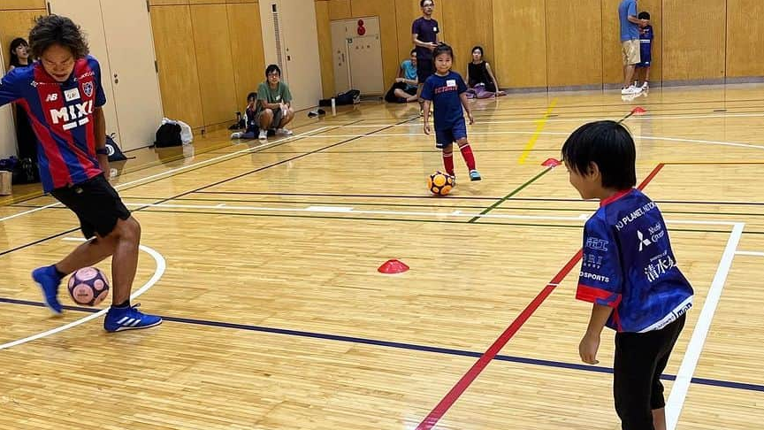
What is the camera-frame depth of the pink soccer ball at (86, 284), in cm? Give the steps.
Opposite edges: (67, 286), (109, 286)
True span parallel to the image plane ≈ 28.9 cm
Apparent span = 109 - 67 = 42 px
Focal length ≈ 770 px
Depth = focal length × true span / apparent span = 770 × 28.9 / 42 = 529.8 cm
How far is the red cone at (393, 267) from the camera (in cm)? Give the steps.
Opposite edges: (377, 269), (409, 267)
True span parallel to the image plane ≈ 22.3 cm
Apparent span = √((409 - 377)² + (269 - 267)²) = 32 px
Depth = focal length × true span / apparent span = 770 × 22.3 / 32 = 536.6 cm
